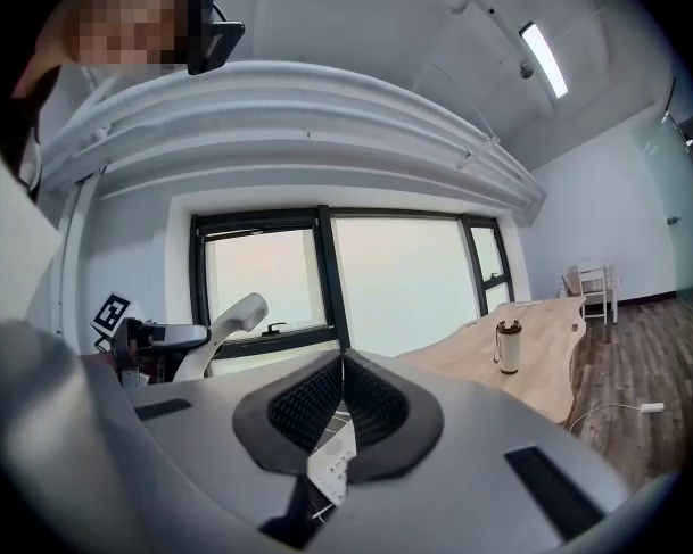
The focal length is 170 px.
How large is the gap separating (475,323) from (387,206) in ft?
3.74

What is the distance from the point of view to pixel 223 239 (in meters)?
1.01

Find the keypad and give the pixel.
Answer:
(333, 465)

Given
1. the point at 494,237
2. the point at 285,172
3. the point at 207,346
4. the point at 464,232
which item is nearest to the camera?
the point at 207,346

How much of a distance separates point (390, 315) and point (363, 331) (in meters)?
0.26

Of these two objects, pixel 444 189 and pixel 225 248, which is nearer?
pixel 225 248

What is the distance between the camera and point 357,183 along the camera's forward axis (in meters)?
1.02

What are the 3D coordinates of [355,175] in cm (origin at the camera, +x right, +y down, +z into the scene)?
(6.1, -66.6, 103.0)

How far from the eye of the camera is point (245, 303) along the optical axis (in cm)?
22.7

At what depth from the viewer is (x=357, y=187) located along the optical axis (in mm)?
1017

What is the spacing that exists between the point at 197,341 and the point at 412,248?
1576 millimetres

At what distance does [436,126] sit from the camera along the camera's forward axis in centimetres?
79.3

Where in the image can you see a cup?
(506, 347)

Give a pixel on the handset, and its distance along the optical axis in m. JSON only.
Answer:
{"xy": [224, 322], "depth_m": 0.211}

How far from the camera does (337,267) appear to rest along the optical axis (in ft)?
3.77

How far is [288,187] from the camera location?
89.3 cm

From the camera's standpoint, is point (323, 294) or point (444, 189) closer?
point (323, 294)

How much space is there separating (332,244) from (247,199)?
0.63m

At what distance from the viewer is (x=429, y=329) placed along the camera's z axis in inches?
55.86

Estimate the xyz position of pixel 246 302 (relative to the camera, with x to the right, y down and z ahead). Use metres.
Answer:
(-0.145, 0.037, 0.229)
